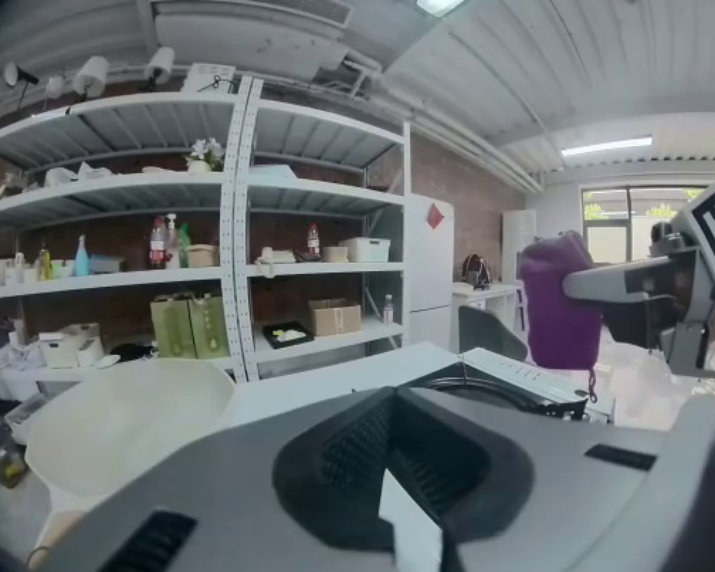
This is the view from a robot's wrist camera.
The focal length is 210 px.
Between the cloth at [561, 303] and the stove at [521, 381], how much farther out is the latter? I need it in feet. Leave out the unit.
0.3
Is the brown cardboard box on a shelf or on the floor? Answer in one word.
Shelf
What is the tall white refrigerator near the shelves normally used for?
Keeping food cold
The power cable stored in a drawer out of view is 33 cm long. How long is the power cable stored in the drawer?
The power cable is 33 cm long.
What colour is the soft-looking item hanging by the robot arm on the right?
The item is purple.
